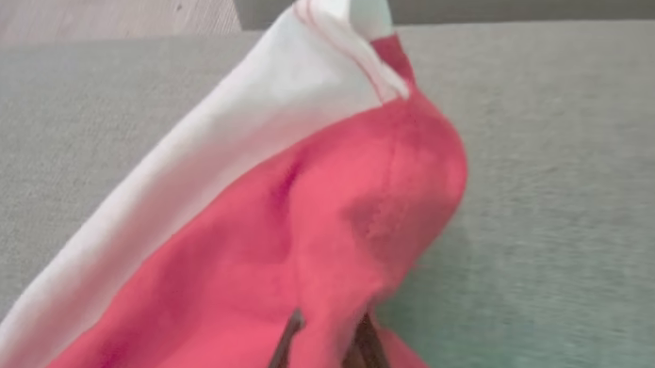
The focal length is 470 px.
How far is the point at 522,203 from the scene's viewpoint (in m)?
0.143

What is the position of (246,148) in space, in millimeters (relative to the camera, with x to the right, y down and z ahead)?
(-20, -9, 120)

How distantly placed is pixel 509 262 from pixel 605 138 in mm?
52

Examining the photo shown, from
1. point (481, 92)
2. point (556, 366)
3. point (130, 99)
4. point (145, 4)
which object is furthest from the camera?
point (145, 4)

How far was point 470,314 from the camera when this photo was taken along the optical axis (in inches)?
5.00

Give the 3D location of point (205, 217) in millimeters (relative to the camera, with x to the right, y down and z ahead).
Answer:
(-31, 9, 120)

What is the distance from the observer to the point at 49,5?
0.992m

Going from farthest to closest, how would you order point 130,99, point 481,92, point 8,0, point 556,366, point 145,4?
point 8,0, point 145,4, point 130,99, point 481,92, point 556,366

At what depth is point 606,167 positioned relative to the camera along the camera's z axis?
14.3cm

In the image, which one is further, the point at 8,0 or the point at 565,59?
the point at 8,0

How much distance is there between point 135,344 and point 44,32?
3.351 feet

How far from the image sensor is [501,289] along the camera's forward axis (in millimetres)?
129

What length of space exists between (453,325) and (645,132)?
0.280ft

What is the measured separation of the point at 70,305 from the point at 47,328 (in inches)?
0.42

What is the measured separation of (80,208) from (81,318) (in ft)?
0.267

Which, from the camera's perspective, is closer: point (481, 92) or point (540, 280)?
point (540, 280)

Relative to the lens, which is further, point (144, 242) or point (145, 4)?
point (145, 4)

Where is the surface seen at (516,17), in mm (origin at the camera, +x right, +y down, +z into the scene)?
(122, -106, 326)

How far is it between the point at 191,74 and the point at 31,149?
8.5 cm

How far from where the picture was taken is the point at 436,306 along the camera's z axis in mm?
131

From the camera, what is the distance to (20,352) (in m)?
0.123

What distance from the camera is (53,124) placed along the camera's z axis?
22.9 cm

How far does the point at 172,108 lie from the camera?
211mm
